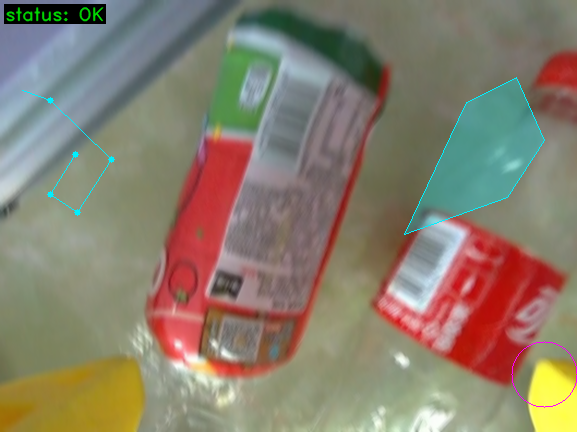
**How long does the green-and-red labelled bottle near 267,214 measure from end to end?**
11.8 cm

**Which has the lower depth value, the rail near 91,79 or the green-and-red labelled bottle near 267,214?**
the green-and-red labelled bottle

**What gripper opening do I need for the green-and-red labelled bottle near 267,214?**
5.5 cm

